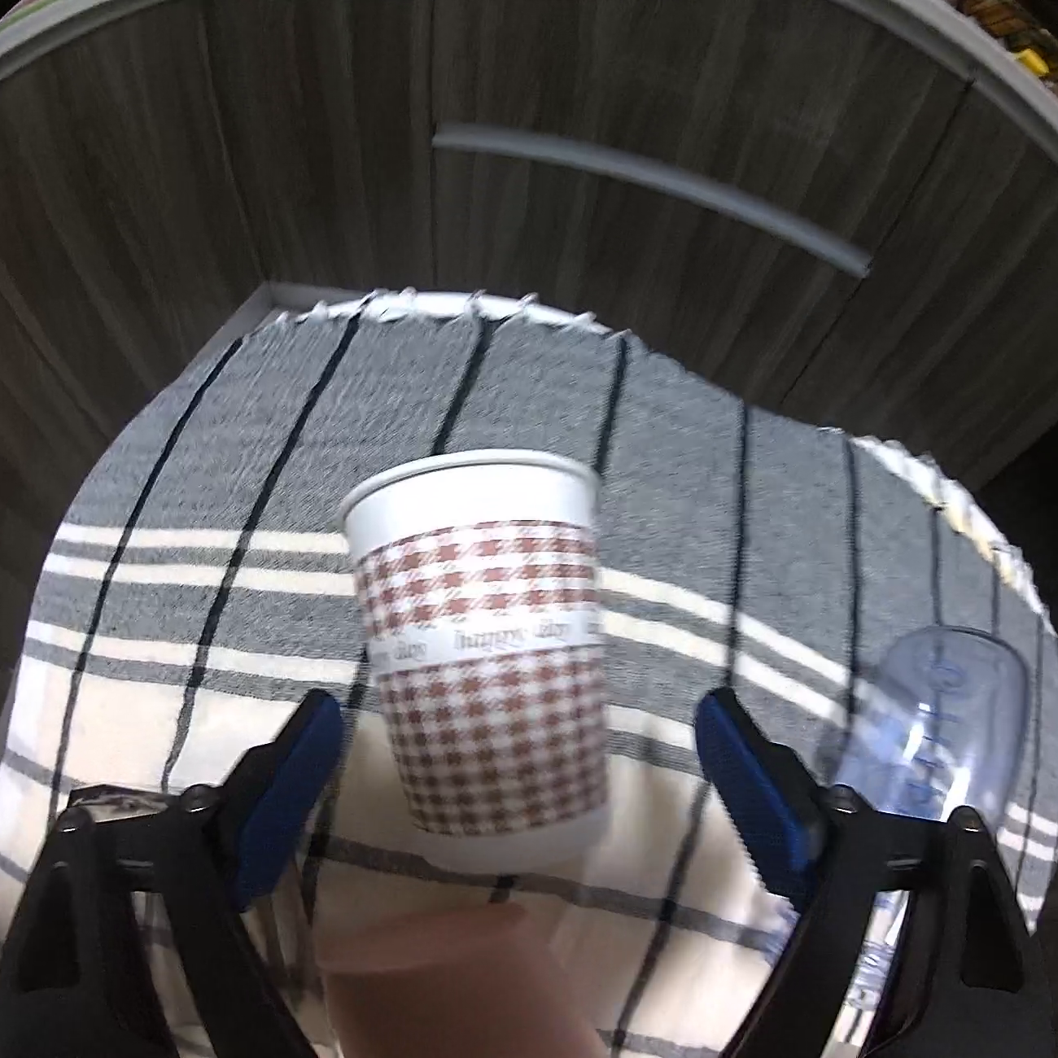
Input: Measure the width of the houndstooth paper cup from the image. I need it in inches. Just the number.
Output: 2.1
Input: I need the actual distance from the cloth at (x=194, y=596) to the houndstooth paper cup at (x=470, y=548), not the on-screen one. I need it in inches. Just the number.
Output: 4.9
